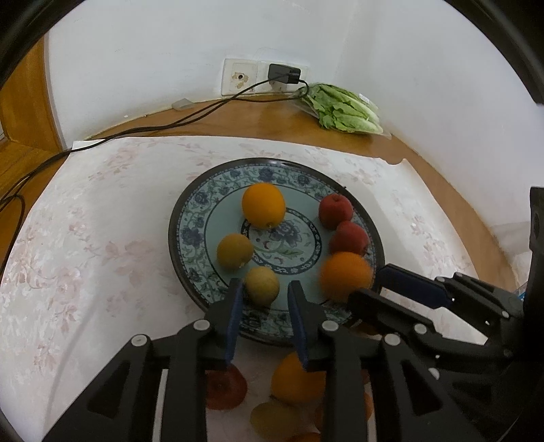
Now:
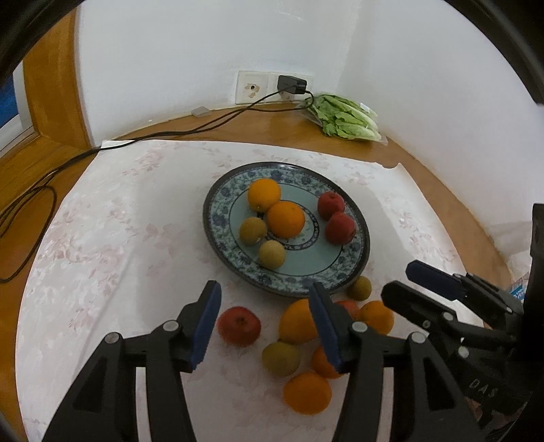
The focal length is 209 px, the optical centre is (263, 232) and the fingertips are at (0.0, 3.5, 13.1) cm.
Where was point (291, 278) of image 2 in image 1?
[287, 315]
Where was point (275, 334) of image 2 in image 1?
[266, 391]
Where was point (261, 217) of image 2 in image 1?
[246, 232]
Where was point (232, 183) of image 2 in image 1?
[209, 185]
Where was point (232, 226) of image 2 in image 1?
[208, 245]
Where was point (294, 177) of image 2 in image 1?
[288, 176]
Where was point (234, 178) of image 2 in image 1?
[213, 180]
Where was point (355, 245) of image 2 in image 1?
[366, 263]
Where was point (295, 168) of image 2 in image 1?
[290, 165]
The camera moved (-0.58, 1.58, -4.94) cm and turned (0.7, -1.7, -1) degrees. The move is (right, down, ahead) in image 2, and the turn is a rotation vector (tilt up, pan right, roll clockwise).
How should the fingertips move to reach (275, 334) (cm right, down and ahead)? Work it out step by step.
Same point in image 1: (266, 391)
Lens distortion: too large to triangulate
Estimated depth ≈ 15.0 cm
Right of the camera ≈ 1.0 cm
Down from the camera ≈ 8.0 cm
Offset = (right, down, depth) - fingertips = (1.0, 8.0, 15.0) - (0.0, 3.5, 13.1) = (1.0, 4.5, 1.9) cm
Is that point where the fingertips would close? no
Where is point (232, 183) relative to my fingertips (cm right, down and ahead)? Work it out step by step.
Same point in image 1: (209, 185)
Lens distortion: small
Corrected for the turn = (209, 185) rotated by (-0.7, 1.7, 1) degrees = (216, 187)
Parallax in x = 216 - 232 = -16 px
Pixels from centre = 216 - 263 = -47 px
Depth = (focal length * move right - pixels from centre * move ahead) / parallax = (209 * (-0.58) - (-47) * (-4.94)) / (-16) = (-121.22 - 232.18) / (-16) = -353.4 / (-16) = 22.1 cm
Right of the camera ≈ -3.4 cm
Down from the camera ≈ -5.4 cm
Offset = (right, down, depth) - fingertips = (-3.4, -5.4, 22.1) - (0.0, 3.5, 13.1) = (-3.4, -8.9, 9.0) cm
Is that point where the fingertips would close? no
